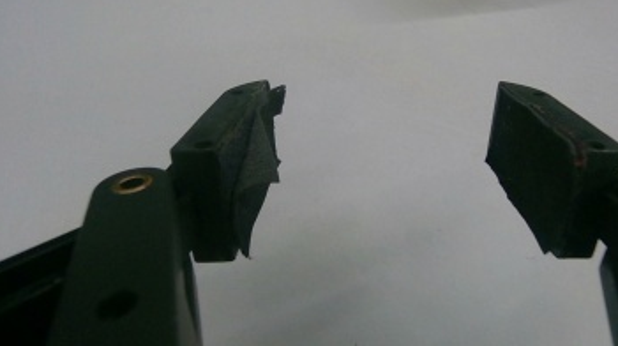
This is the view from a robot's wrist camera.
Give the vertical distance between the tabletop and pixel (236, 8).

approx. 0.0 centimeters

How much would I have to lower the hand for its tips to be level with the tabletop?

approx. 6.1 centimeters

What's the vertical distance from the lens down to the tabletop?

approx. 13.4 centimeters

